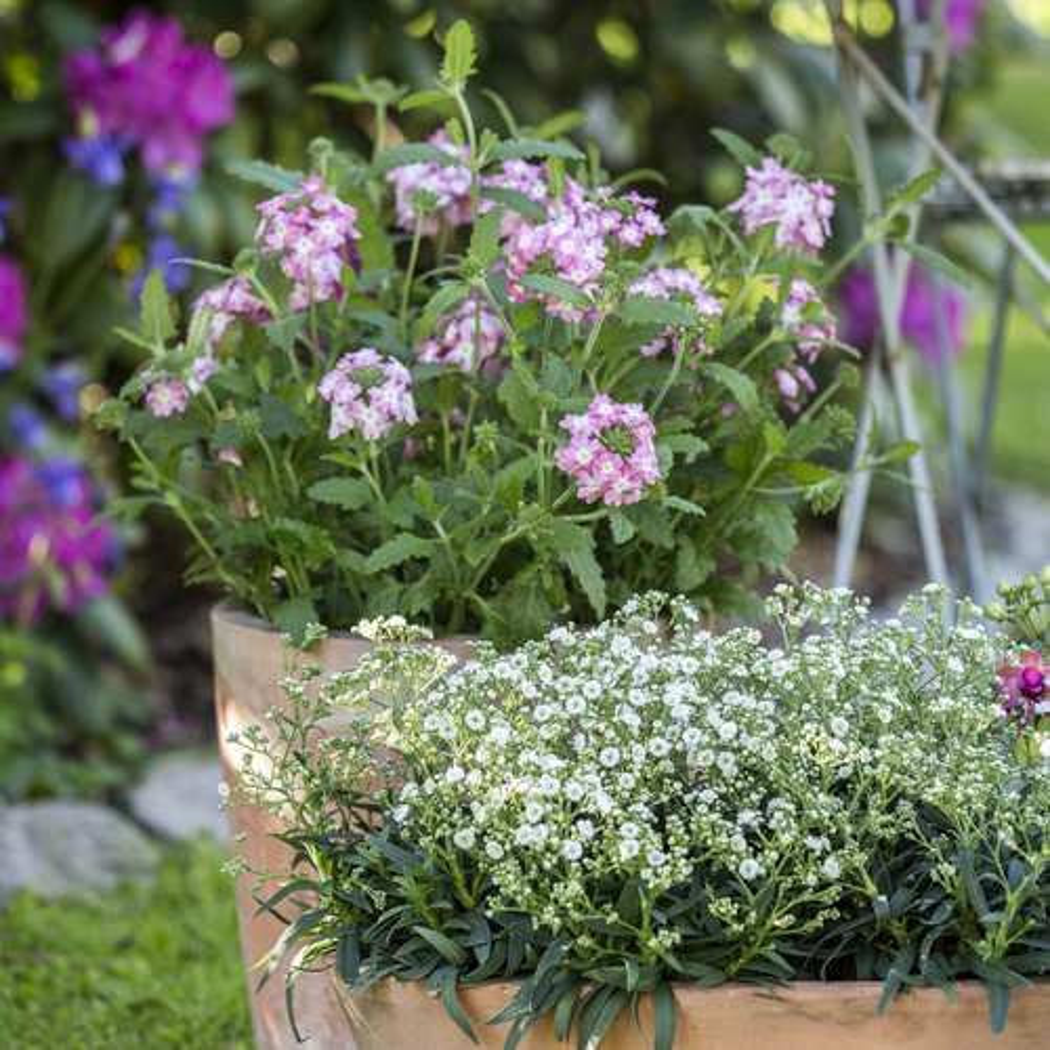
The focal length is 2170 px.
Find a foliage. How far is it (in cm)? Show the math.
Pixel: (496, 383)
Opposite edges: (99, 421), (836, 351)
Size in the image = √((836 − 99)² + (421 − 351)²) = 740 px
Real size ≈ 38.3 cm
Depth = focal length × real size / size in the image = 2170 × 38.3 / 740 = 112.3 cm
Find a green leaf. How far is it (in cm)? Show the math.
Pixel: (534, 150)
Opposite edges: (492, 150), (584, 156)
Size in the image = √((584 − 492)² + (156 − 150)²) = 92 px
Real size ≈ 4.7 cm
Depth = focal length × real size / size in the image = 2170 × 4.7 / 92 = 110.9 cm
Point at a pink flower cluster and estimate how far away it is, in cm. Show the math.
Pixel: (152, 91)
Opposite edges: (74, 51), (219, 127)
Size in the image = √((219 − 74)² + (127 − 51)²) = 164 px
Real size ≈ 14.4 cm
Depth = focal length × real size / size in the image = 2170 × 14.4 / 164 = 190.5 cm
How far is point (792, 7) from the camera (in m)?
2.313
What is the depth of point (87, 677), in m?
1.959
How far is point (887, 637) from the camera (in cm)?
103.8
